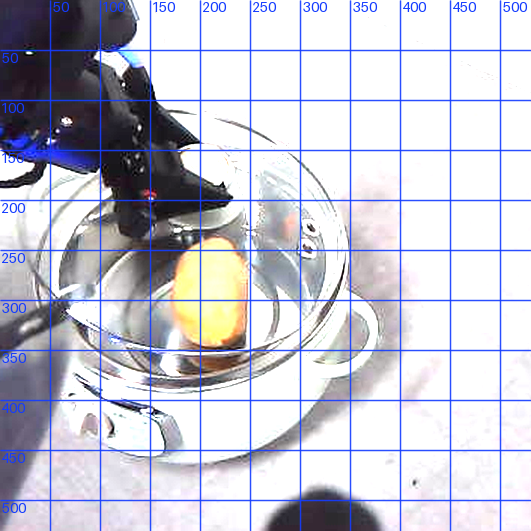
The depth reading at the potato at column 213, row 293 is 0.532 meters.
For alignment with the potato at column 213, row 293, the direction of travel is left.
